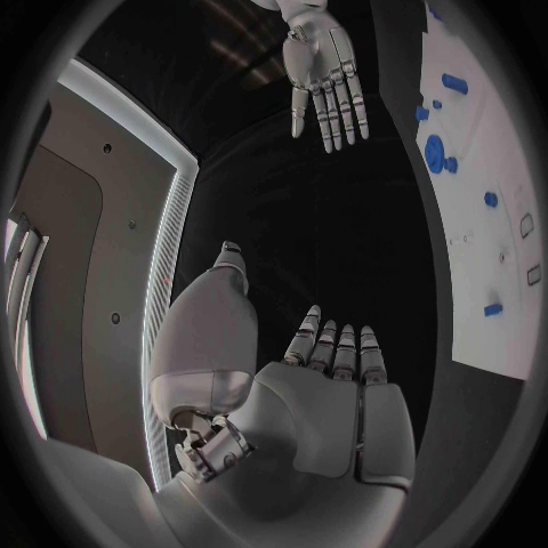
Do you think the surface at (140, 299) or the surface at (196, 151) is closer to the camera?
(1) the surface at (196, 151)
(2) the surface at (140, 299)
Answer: (2) the surface at (140, 299)
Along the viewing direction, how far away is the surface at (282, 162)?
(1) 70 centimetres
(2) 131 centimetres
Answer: (1) 70 centimetres
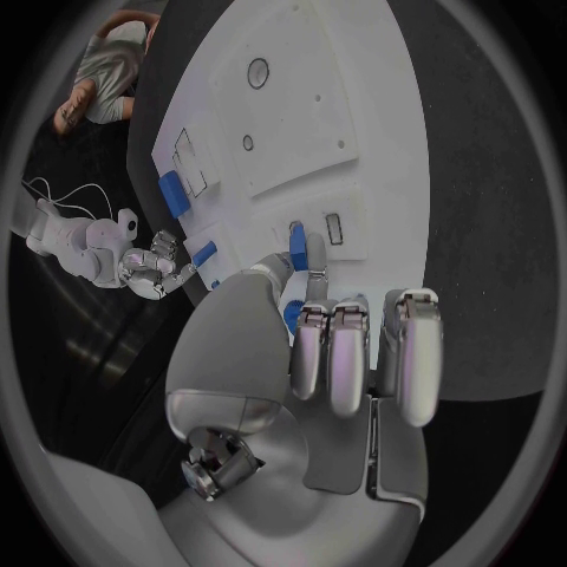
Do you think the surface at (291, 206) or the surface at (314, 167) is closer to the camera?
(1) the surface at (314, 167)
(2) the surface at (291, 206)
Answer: (1) the surface at (314, 167)
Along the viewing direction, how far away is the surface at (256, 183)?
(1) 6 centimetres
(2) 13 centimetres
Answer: (2) 13 centimetres
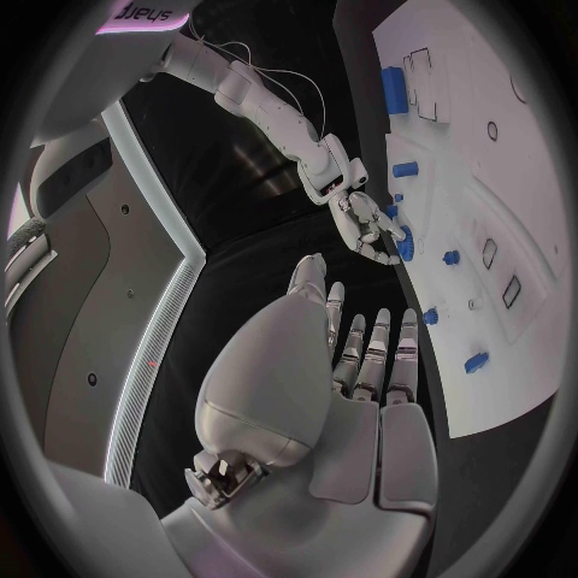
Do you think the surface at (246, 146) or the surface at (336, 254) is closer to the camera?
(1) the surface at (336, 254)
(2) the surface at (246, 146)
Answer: (1) the surface at (336, 254)
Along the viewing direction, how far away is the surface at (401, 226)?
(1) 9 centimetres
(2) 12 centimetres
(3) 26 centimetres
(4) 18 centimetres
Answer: (3) 26 centimetres
